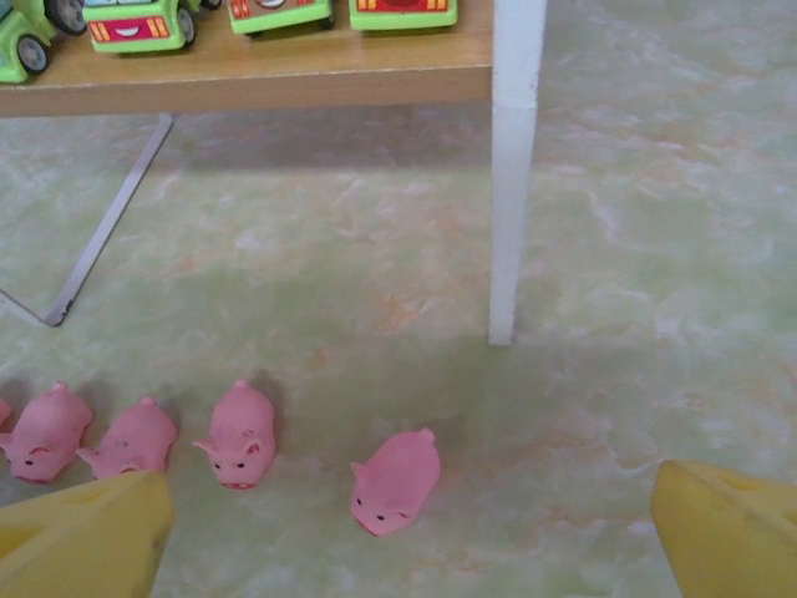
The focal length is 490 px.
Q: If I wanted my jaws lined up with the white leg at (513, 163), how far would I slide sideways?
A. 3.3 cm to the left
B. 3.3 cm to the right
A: B
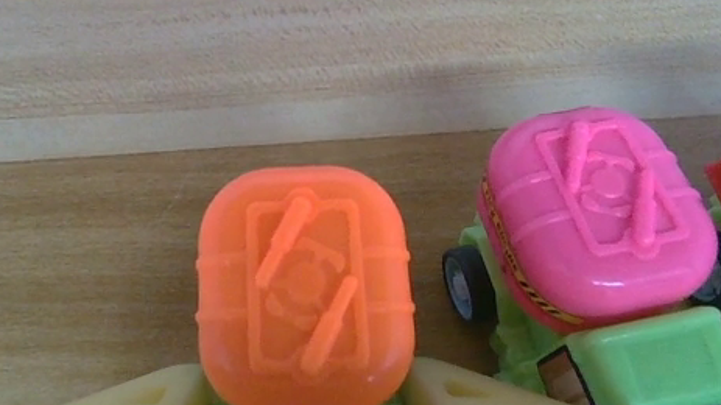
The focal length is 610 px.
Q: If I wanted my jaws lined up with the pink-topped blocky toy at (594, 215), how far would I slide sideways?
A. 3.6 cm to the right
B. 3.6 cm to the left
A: A
